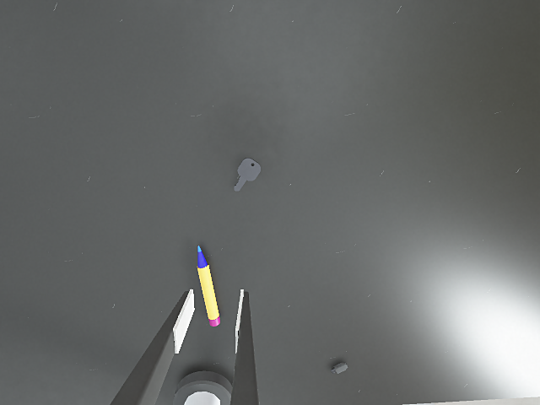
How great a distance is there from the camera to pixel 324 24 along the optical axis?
32.2cm

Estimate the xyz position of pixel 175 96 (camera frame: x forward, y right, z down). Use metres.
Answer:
(0.336, -0.108, -0.121)

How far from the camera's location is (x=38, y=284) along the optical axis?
0.395 metres

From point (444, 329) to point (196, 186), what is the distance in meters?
0.431

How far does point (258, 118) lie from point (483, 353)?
0.512m

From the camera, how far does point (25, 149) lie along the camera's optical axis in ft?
1.128

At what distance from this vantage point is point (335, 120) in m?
0.353

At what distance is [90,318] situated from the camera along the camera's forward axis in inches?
16.33

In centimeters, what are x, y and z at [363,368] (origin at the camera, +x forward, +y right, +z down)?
(46.9, 14.9, 26.4)

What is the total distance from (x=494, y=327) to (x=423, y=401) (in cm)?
17.1

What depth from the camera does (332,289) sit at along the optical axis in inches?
16.63

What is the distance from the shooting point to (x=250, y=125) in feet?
1.146

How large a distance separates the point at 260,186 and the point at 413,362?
37.9 centimetres

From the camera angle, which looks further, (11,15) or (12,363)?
(12,363)

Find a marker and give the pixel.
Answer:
[207,289]

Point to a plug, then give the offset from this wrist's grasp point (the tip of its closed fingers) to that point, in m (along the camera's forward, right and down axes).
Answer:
(339, 368), offset (0.330, 0.131, 0.216)

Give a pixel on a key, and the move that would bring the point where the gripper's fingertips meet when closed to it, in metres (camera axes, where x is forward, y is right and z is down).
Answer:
(247, 172), offset (0.235, -0.005, -0.079)

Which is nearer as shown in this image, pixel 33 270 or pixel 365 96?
pixel 365 96

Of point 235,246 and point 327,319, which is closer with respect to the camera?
point 235,246

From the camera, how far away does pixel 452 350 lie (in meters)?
0.468
